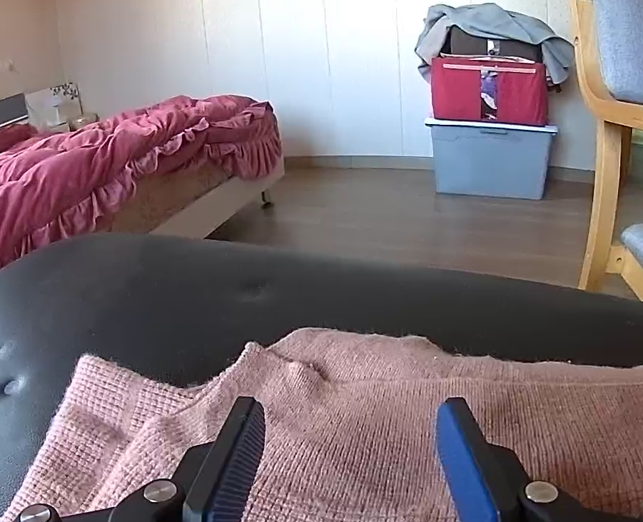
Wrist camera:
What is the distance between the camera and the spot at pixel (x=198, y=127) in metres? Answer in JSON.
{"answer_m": 1.36}
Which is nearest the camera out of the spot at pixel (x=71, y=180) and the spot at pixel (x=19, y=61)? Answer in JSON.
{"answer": "spot at pixel (x=71, y=180)"}
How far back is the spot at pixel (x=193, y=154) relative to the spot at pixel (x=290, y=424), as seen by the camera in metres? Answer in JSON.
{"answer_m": 1.16}
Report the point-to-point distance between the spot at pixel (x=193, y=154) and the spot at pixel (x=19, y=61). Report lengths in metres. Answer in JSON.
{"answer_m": 2.34}
